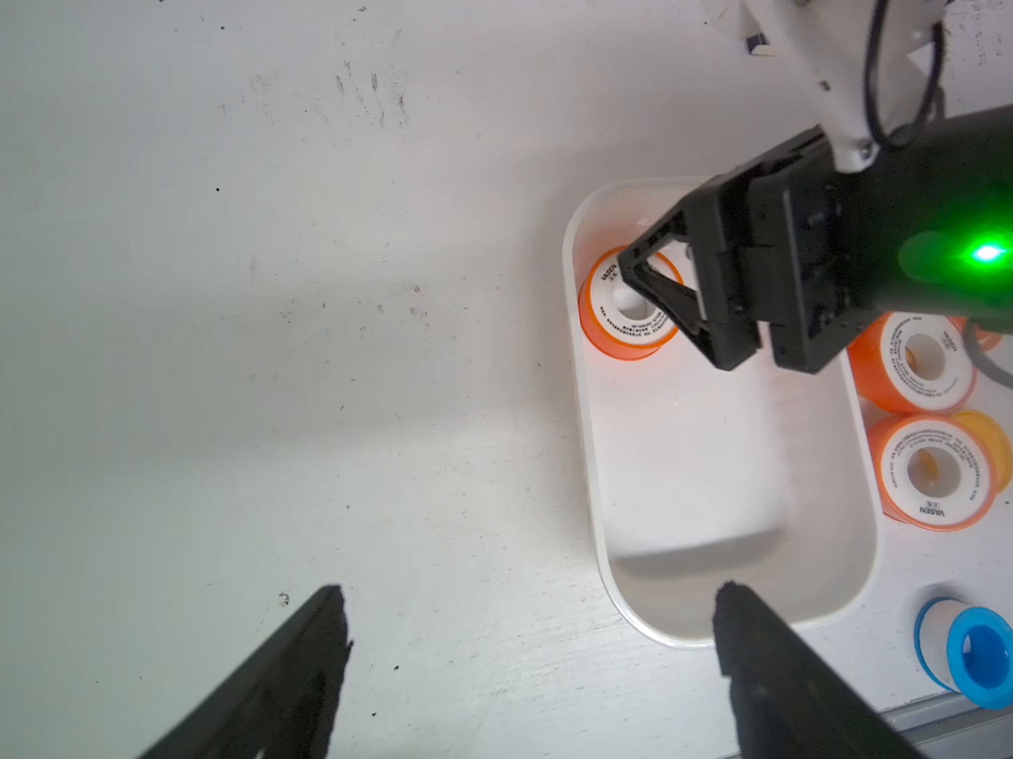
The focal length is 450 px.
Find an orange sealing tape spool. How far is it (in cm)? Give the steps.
Pixel: (626, 324)
Opposite edges: (590, 269), (647, 356)
Apparent size = √((647 - 590)² + (356 - 269)²) = 104 px
Actual size ≈ 6.6 cm
Depth = focal length × actual size / apparent size = 450 × 6.6 / 104 = 28.6 cm
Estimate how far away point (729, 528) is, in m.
0.30
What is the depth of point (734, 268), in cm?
16.5
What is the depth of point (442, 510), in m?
0.28
